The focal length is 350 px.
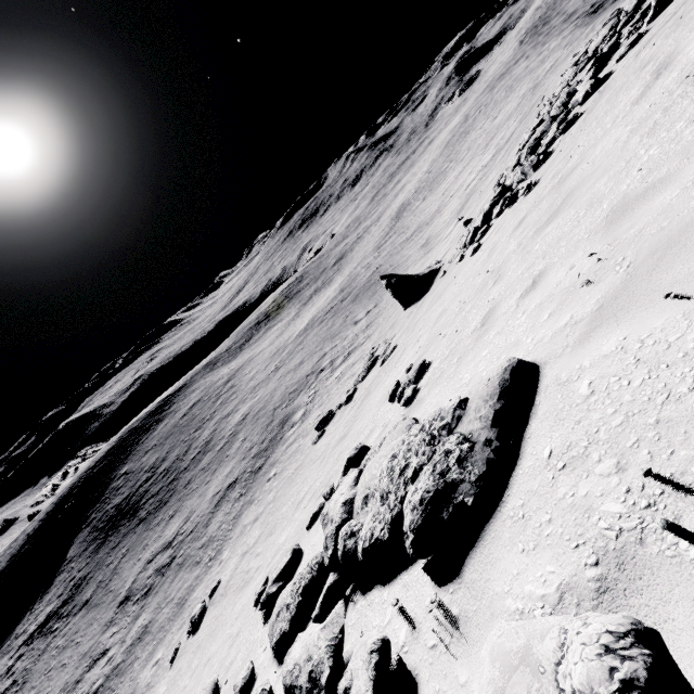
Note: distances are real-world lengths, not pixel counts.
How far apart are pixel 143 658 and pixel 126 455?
40.1 metres

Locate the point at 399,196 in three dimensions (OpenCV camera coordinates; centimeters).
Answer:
(889, -2537, 5862)

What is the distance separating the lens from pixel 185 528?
24.2 m

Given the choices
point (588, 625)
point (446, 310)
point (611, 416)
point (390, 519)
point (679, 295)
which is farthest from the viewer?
point (446, 310)

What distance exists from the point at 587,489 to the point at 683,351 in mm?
993

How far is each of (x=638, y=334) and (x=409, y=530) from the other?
2.32 meters

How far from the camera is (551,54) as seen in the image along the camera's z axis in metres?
35.5

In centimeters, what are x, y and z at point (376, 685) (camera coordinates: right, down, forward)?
(20, 223, 228)

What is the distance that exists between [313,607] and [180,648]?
12.7m

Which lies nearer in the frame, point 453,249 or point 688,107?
point 688,107

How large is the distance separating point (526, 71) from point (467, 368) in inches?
2057

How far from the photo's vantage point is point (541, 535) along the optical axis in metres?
2.08

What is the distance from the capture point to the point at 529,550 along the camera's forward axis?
2.09 meters

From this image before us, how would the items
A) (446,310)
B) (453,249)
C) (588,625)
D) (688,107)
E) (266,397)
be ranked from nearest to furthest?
(588,625) → (688,107) → (446,310) → (453,249) → (266,397)

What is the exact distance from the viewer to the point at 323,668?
267cm

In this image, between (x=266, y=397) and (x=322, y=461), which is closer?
(x=322, y=461)

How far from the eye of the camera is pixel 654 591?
1411 millimetres

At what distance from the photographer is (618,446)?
2.00 metres

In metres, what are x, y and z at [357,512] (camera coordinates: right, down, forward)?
(0.14, 2.19, 4.59)

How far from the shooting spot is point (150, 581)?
22.9 m

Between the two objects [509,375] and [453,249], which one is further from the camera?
[453,249]

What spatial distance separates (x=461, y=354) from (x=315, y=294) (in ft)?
166

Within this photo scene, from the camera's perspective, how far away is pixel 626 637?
1.11 m
